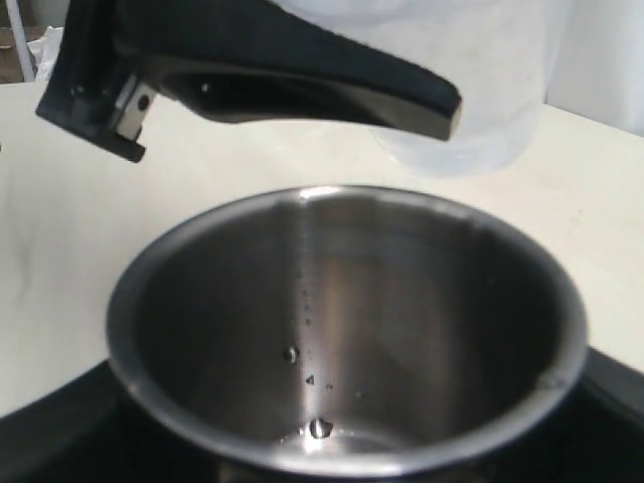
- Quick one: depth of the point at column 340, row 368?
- It's about 12.8 cm away.
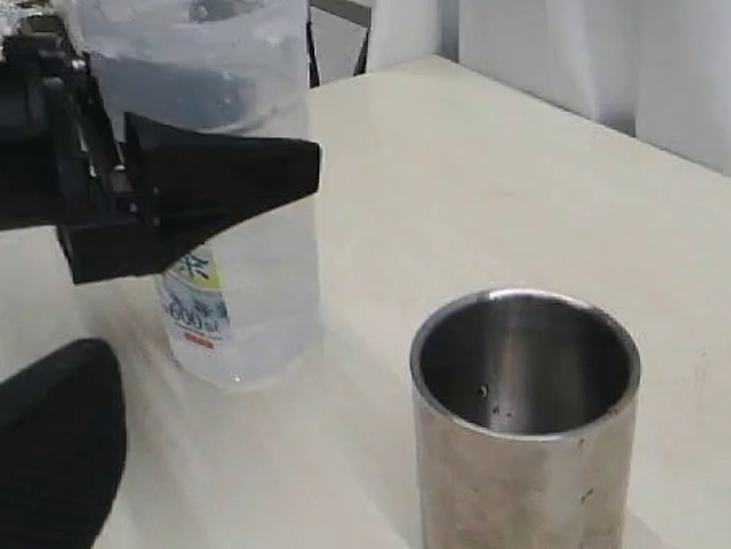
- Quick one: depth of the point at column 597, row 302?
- It's about 39.6 cm away.
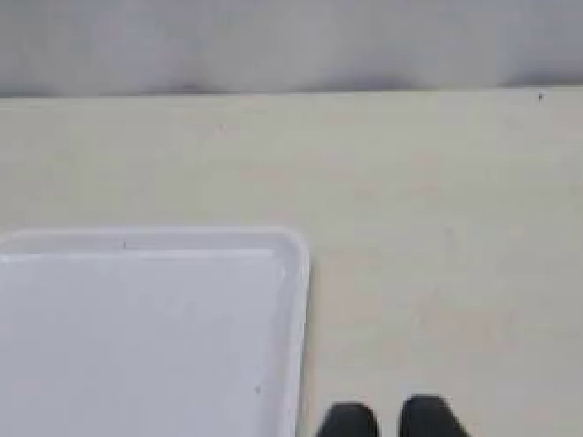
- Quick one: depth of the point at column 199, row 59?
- It's about 72.7 cm away.
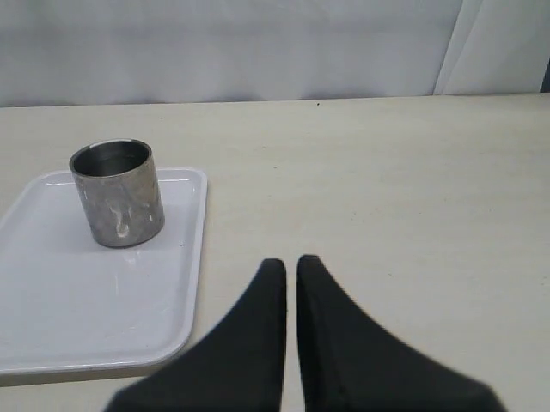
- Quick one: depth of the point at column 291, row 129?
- It's about 61.6 cm away.
